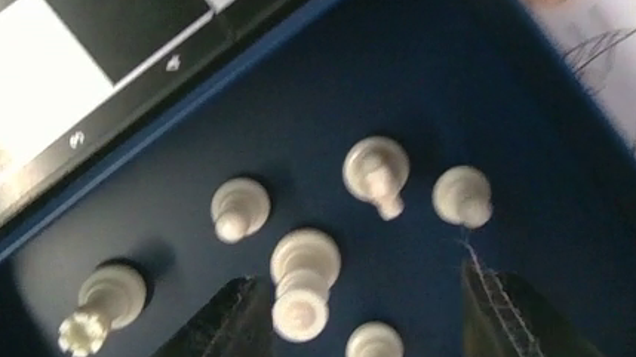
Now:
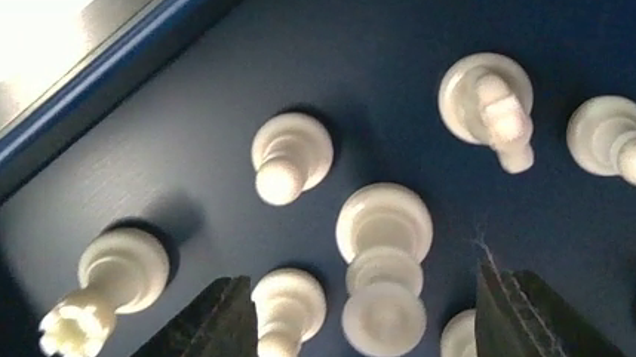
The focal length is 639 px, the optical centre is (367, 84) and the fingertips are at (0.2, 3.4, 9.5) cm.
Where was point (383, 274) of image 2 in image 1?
[300, 286]
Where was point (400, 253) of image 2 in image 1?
[316, 276]
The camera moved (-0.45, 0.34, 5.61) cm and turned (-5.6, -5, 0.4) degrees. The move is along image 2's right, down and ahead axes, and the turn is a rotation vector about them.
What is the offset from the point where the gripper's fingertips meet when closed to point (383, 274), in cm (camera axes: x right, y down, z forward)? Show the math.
Match in image 1: (300, 286)
Lens distortion: small
With the camera's turn undone = (300, 286) rotated by (5.6, 5, -0.4) degrees = (358, 219)
Shift in y = 219 - 274 = -55 px
Pixels from centre = 219 - 84 = 135 px
Depth = (focal length * move down - pixels from centre * move ahead) / shift = (639 * 0.34 - 135 * 5.61) / (-55) = (217.26 - 757.35) / (-55) = -540.09 / (-55) = 9.8 cm
Right of the camera = (x - centre x) * depth / focal length = (383 - 367) * 9.8 / 639 = 0.2 cm
Down from the camera = (y - centre y) * depth / focal length = (274 - 84) * 9.8 / 639 = 2.9 cm
From the fingertips = (right, down, depth) - fingertips = (0.2, 2.9, 9.8) - (0.2, 3.4, 9.5) = (0.0, -0.5, 0.3) cm
Would closing now pinch that exact spot? yes
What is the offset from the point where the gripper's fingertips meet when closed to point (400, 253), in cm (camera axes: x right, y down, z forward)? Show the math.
Match in image 1: (316, 276)
Lens distortion: small
With the camera's turn undone = (316, 276) rotated by (5.6, 5, -0.4) degrees = (374, 209)
Shift in y = 209 - 253 = -44 px
Pixels from centre = 209 - 84 = 125 px
Depth = (focal length * move down - pixels from centre * move ahead) / shift = (639 * 0.34 - 125 * 5.61) / (-44) = (217.26 - 701.25) / (-44) = -483.99 / (-44) = 11.0 cm
Right of the camera = (x - centre x) * depth / focal length = (400 - 367) * 11.0 / 639 = 0.6 cm
Down from the camera = (y - centre y) * depth / focal length = (253 - 84) * 11.0 / 639 = 2.9 cm
From the fingertips = (right, down, depth) - fingertips = (0.6, 2.9, 11.0) - (0.2, 3.4, 9.5) = (0.4, -0.5, 1.5) cm
Would closing now pinch that exact spot? no
